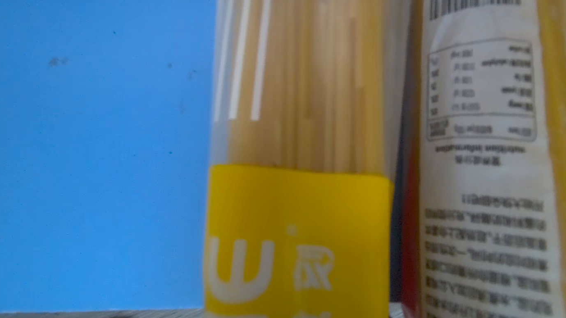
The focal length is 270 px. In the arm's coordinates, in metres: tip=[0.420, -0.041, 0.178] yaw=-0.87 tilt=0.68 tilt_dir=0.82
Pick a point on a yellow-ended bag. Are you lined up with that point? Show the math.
Yellow-ended bag: pixel (298, 68)
Where the gripper would land if it went straight down: (302, 303)
Error right in the picture ≈ 0.002 m
Error up in the picture ≈ 0.066 m
Picture right, in the arm's axes = (cos(yaw), sin(yaw)) = (cos(-0.87), sin(-0.87)) = (0.645, -0.764)
Picture up, in the arm's axes = (-sin(yaw), cos(yaw)) = (0.764, 0.645)
Move = error right · picture right + error up · picture up = 0.002 · (0.645, -0.764) + 0.066 · (0.764, 0.645) = (0.052, 0.041) m
Goal = tip + move = (0.420, -0.041) + (0.052, 0.041) = (0.472, 0.000) m
Length of the move = √(0.052² + 0.041²) = 0.066 m
Lined up (within 0.02 m)? 0.066 ≥ 0.02, so no
